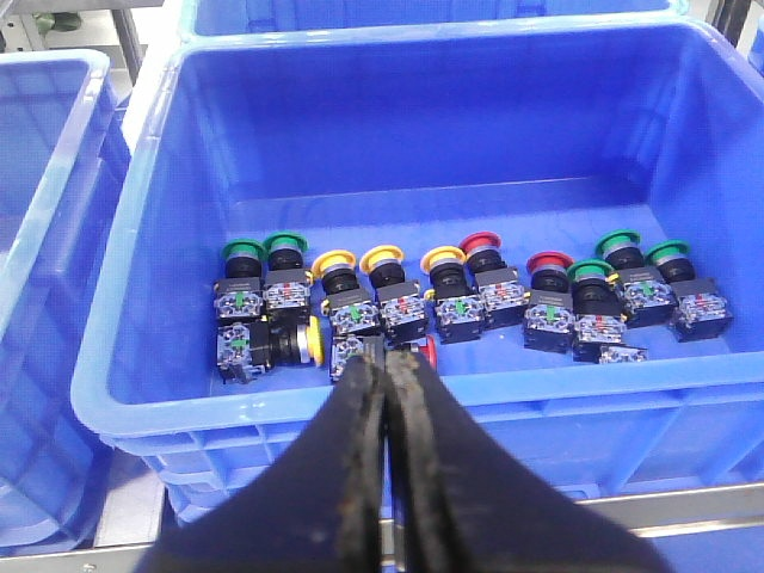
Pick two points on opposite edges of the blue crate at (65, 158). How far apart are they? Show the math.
Actual size ≈ 34.0 cm
Edges: (64, 51), (64, 549)
Apparent size = 549 − 51 = 498 px
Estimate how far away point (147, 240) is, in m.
0.330
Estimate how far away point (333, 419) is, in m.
0.085
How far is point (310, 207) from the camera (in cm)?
55.2
